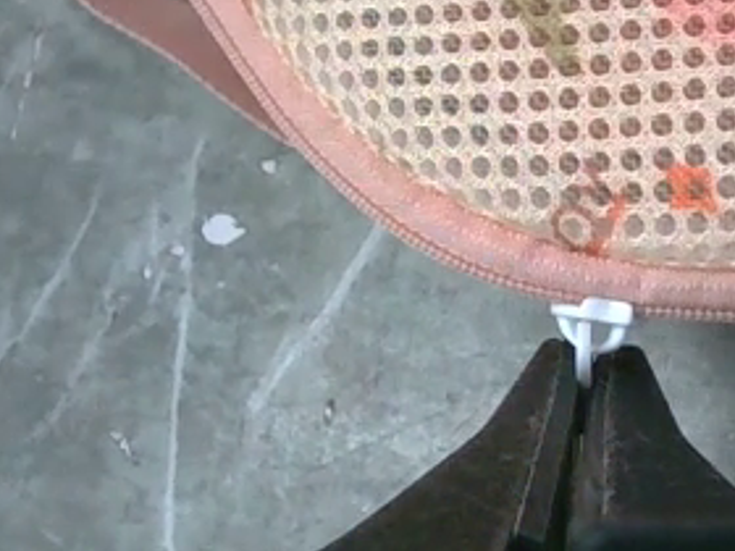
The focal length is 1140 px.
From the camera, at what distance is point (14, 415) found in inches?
9.59

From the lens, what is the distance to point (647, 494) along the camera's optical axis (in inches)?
3.50

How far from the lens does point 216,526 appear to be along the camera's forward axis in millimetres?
220

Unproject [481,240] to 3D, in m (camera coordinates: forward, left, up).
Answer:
(0.127, -0.013, 0.004)

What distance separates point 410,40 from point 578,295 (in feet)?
0.113

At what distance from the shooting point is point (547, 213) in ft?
0.403

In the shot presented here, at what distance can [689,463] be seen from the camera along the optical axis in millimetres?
96

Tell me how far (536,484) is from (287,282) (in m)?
0.118

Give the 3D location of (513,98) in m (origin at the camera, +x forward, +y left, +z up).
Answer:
(0.126, -0.016, 0.020)

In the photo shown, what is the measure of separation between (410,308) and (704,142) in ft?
0.286

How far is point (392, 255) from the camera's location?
0.643 ft

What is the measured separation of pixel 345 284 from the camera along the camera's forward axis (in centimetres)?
20.1

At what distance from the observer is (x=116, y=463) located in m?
0.231

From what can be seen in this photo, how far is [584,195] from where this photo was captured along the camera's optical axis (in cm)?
12.1

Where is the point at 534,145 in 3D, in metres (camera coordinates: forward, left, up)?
(0.123, -0.018, 0.014)
